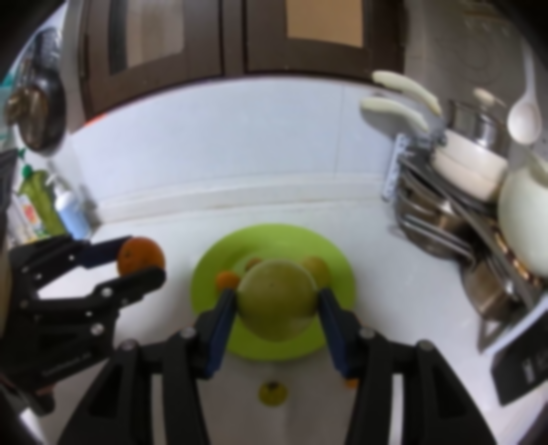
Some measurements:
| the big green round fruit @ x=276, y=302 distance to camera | 102 mm |
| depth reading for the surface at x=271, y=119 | 341 mm |
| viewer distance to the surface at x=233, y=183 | 418 mm |
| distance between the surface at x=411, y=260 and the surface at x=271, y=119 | 358 mm |
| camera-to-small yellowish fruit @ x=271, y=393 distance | 164 mm |
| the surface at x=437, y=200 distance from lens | 262 mm |
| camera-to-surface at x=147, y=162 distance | 358 mm |
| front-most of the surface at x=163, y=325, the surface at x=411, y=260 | The surface at x=163, y=325 |
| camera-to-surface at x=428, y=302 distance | 254 mm |
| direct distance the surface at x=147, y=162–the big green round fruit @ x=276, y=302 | 415 mm |
